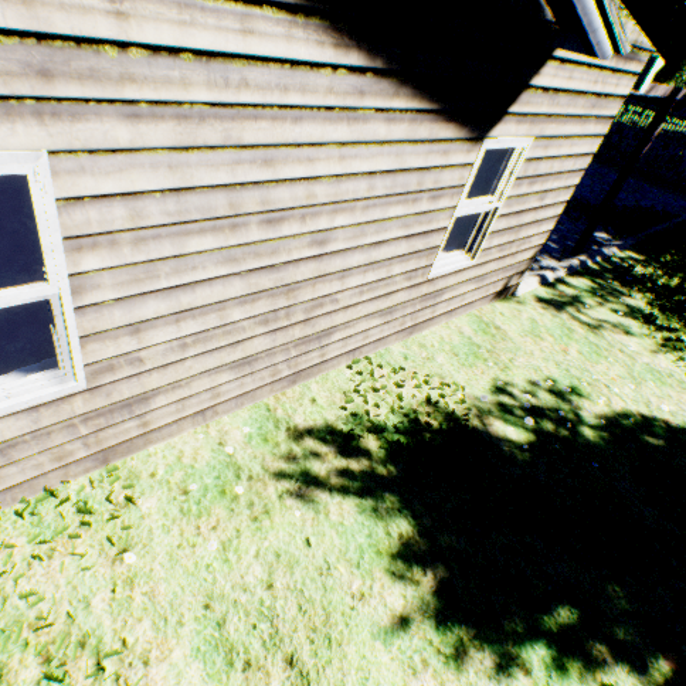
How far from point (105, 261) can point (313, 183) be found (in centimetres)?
163

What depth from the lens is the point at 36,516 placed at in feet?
10.5

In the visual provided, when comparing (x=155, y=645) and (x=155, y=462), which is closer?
(x=155, y=645)

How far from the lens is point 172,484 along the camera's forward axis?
369 cm

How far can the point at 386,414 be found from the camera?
495cm

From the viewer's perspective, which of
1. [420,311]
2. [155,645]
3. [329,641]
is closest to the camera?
[155,645]

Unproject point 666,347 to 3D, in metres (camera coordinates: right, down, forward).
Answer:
(5.26, 0.11, 7.93)

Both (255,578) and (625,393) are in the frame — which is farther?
(625,393)

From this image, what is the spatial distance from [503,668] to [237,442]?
108 inches

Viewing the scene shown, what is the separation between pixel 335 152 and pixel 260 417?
100 inches

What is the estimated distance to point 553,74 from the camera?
4.93 metres

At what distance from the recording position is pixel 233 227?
3.19m

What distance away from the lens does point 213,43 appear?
2423mm

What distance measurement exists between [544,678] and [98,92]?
461 cm

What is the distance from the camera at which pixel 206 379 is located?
3.91m

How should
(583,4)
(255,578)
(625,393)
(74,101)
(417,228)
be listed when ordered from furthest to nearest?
(625,393), (417,228), (583,4), (255,578), (74,101)

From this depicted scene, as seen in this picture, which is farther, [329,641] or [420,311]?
[420,311]

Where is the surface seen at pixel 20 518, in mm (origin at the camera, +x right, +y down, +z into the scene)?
(-2428, 1319, 3148)

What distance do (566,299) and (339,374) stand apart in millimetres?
5225

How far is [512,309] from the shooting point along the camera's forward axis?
7.74 meters

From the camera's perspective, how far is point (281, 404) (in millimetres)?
4748

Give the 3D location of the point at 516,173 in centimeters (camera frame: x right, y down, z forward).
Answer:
(200, -196, 562)

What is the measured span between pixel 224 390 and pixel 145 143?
2.32 m
